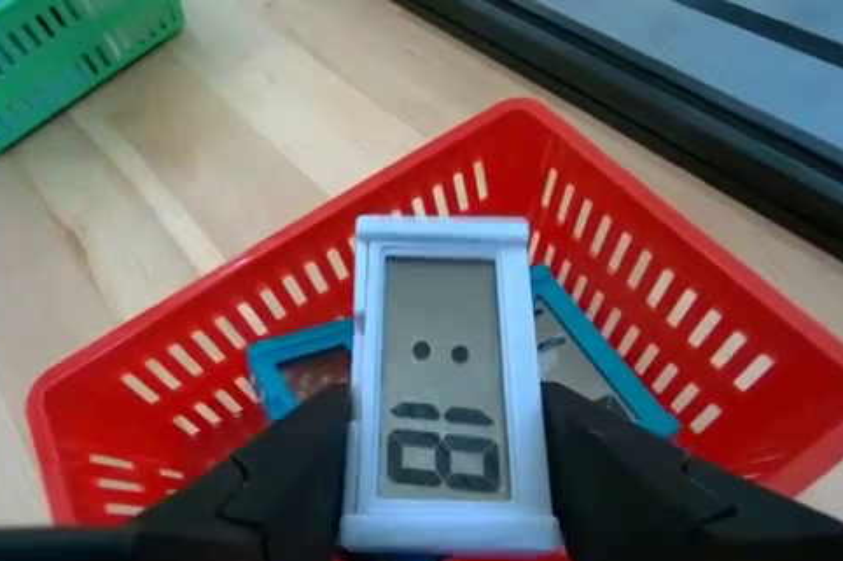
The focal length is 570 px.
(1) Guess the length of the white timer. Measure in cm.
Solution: 6.2 cm
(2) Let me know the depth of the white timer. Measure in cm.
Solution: 10.2 cm
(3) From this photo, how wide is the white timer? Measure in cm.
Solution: 3.4 cm
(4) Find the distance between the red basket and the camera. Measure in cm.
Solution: 15.5 cm
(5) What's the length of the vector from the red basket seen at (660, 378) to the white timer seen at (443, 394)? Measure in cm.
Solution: 8.4 cm
